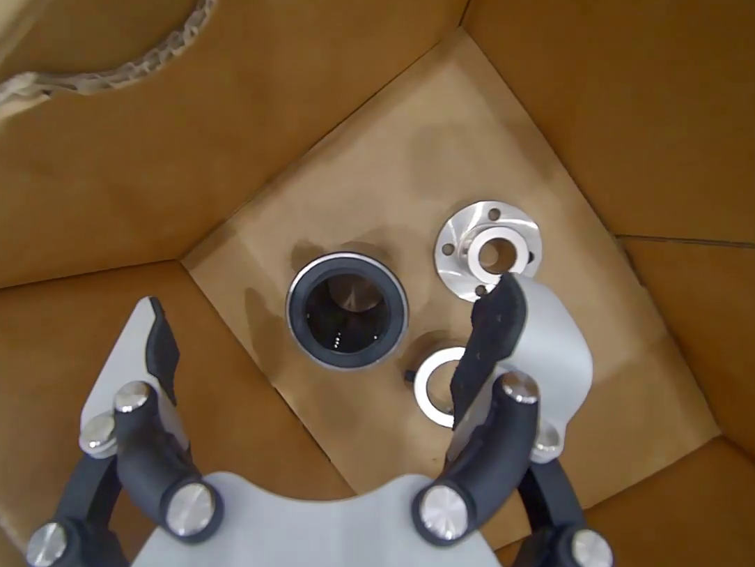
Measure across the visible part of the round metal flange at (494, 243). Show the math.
Actual size ~ 5.9 cm
Endpoints: (436, 268), (536, 225)
Size in the image = sqrt((536 - 436)**2 + (268 - 225)**2) = 109 px
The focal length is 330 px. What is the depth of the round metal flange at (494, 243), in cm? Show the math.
Distance = focal length * actual size / size in the image = 330 * 5.9 / 109 = 17.9 cm
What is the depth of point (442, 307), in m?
0.197
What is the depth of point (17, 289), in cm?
14.0
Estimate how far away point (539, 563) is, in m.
0.061
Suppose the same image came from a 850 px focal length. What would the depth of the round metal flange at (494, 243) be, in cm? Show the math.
Distance = focal length * actual size / size in the image = 850 * 5.9 / 109 = 46.0 cm
